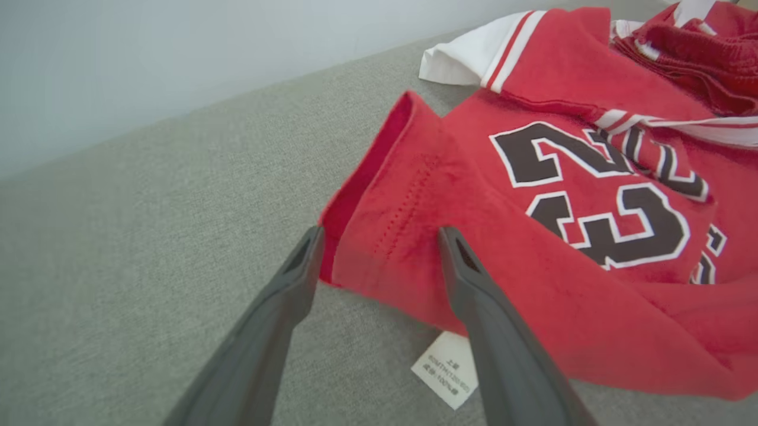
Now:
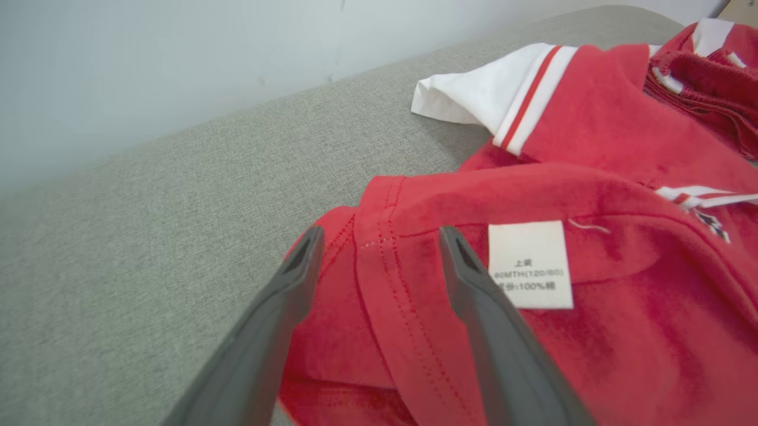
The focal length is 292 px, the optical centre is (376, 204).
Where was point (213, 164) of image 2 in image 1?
[257, 116]
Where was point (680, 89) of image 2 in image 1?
[656, 55]
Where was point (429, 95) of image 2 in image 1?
[433, 60]
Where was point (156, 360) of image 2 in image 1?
[220, 239]
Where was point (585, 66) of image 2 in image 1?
[552, 23]
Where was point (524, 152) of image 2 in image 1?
[504, 89]
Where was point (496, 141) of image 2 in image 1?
[483, 83]
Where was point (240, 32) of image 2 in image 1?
[273, 23]
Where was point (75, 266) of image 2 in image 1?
[153, 184]
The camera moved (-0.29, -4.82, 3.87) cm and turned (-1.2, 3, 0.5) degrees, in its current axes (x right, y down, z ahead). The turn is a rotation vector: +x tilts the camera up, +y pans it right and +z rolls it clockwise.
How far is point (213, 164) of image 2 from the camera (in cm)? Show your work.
Same point in image 1: (257, 116)
Lens distortion: small
Corrected for the turn = (257, 116) rotated by (1.2, -3, -0.5) degrees = (237, 108)
Disparity in y = 108 − 164 = -56 px
Pixels from centre = 108 − 204 = -96 px
Depth = (focal length × move down − pixels from centre × move ahead) ÷ disparity = (292 × (-4.82) − (-96) × 3.87) ÷ (-56) = (-1407.44 − (-371.52)) ÷ (-56) = -1035.92 ÷ (-56) = 18.5 cm
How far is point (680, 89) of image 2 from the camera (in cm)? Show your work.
Same point in image 1: (656, 55)
Lens distortion: too large to triangulate
Estimated depth ≈ 21.0 cm
